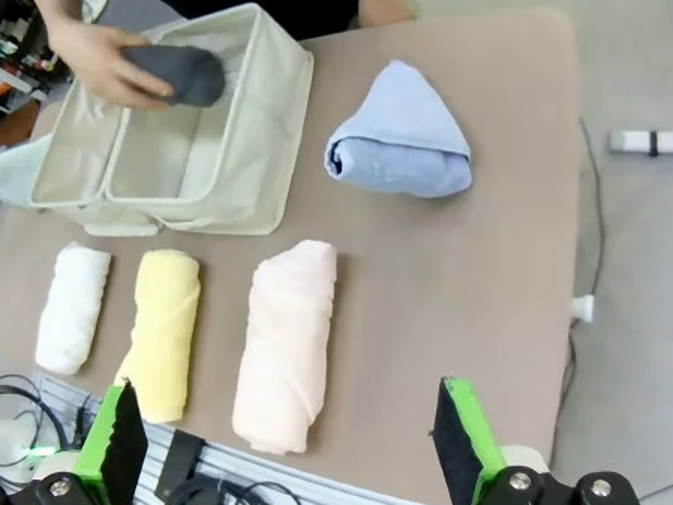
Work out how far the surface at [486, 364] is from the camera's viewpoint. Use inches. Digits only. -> 21.4
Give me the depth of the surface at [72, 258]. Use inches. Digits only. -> 31.9
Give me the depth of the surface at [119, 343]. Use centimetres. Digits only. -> 80.8
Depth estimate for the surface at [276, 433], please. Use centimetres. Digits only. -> 56.5
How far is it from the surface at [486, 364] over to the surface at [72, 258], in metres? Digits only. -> 0.645
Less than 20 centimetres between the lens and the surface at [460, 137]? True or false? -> False
